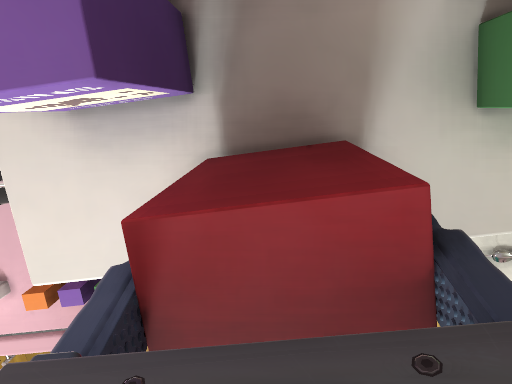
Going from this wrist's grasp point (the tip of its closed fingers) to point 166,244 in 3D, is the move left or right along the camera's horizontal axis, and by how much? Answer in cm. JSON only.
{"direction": "left", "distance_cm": 3.7}

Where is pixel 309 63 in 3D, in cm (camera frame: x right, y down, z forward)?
(3.4, -8.1, 24.9)

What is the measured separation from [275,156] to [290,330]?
0.364ft

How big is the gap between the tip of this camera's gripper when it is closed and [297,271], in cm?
4.8

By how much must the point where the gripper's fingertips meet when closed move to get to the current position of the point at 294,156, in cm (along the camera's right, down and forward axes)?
(0.9, -3.5, 3.8)

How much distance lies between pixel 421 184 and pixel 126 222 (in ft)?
0.276

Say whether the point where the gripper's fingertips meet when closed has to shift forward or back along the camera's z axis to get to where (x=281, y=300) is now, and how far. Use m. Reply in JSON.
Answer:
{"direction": "back", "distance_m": 0.046}

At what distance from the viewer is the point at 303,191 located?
118mm

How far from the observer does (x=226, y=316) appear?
0.119 m

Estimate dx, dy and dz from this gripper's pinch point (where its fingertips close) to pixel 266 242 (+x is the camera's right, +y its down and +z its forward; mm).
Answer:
(-7, -2, -49)

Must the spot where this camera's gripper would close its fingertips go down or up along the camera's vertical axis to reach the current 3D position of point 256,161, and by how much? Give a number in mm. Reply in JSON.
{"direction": "up", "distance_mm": 33}

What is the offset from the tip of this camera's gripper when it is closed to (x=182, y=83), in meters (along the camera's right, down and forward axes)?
(-0.053, -0.080, 0.066)

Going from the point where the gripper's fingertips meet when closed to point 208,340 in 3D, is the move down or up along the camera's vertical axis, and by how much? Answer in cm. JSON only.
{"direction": "down", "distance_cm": 2.9}

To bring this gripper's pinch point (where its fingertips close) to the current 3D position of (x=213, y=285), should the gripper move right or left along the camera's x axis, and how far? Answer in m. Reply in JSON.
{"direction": "left", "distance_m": 0.023}

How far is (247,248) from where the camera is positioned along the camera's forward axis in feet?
0.374

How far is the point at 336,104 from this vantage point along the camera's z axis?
0.253 meters

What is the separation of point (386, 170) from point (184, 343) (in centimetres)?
8.6

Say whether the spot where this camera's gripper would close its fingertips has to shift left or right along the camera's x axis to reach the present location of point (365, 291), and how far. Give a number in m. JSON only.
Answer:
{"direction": "right", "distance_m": 0.022}

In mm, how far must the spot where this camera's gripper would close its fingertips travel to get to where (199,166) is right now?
74

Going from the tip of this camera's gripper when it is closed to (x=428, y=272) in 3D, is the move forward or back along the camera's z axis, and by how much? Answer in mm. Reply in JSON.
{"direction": "back", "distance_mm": 50}
